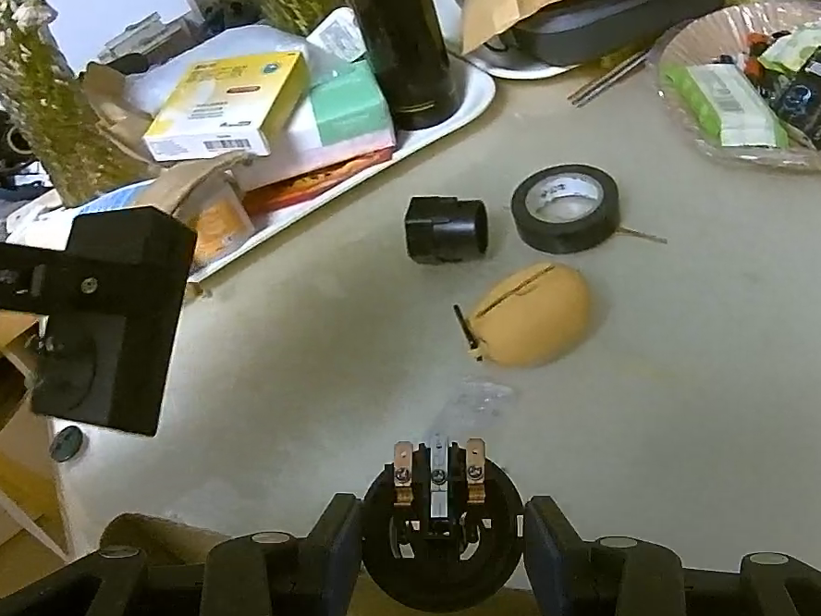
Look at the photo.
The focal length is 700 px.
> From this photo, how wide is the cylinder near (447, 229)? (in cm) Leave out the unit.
5.3
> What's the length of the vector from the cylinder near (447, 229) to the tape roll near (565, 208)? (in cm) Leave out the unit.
8.8
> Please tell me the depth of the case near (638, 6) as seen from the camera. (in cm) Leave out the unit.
50.6
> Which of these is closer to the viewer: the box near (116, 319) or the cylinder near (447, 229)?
box
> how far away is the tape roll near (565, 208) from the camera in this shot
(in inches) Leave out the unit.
18.1
